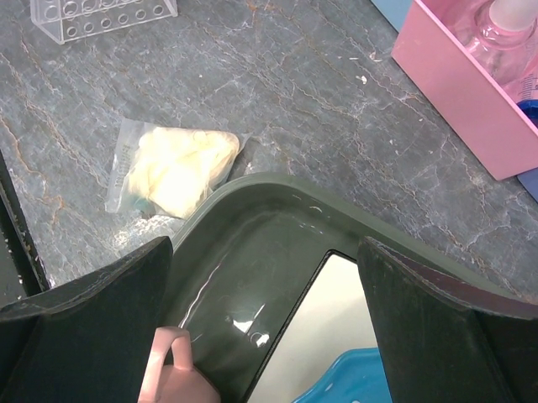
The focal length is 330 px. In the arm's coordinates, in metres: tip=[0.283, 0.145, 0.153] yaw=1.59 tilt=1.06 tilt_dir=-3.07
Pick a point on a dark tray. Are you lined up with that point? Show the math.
Dark tray: pixel (253, 247)
Going straight down, the gripper lands at: (279, 256)
Gap right in the picture ≈ -0.023 m
Gap up in the picture ≈ 0.008 m
Picture right, in the arm's axes = (cos(yaw), sin(yaw)) = (cos(1.59), sin(1.59)) = (-0.019, 1.000)
Picture up, in the arm's axes = (-sin(yaw), cos(yaw)) = (-1.000, -0.019)
Move = gap right × picture right + gap up × picture up = -0.023 × (-0.019, 1.000) + 0.008 × (-1.000, -0.019) = (-0.008, -0.023) m
New position = tip + move = (0.283, 0.145) + (-0.008, -0.023) = (0.275, 0.122) m
Distance to move = √((-0.008)² + (-0.023)²) = 0.024 m
Lined up (within 0.02 m)? 0.024 ≥ 0.02, so no
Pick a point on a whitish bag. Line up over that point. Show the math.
Whitish bag: pixel (166, 168)
Going straight down, the gripper lands at: (279, 256)
Gap right in the picture ≈ -0.097 m
Gap up in the picture ≈ 0.076 m
Picture right, in the arm's axes = (cos(yaw), sin(yaw)) = (cos(1.59), sin(1.59)) = (-0.019, 1.000)
Picture up, in the arm's axes = (-sin(yaw), cos(yaw)) = (-1.000, -0.019)
Move = gap right × picture right + gap up × picture up = -0.097 × (-0.019, 1.000) + 0.076 × (-1.000, -0.019) = (-0.074, -0.098) m
New position = tip + move = (0.283, 0.145) + (-0.074, -0.098) = (0.209, 0.047) m
Distance to move = √((-0.074)² + (-0.098)²) = 0.123 m
Lined up already (within 0.02 m)? 0.123 ≥ 0.02, so no
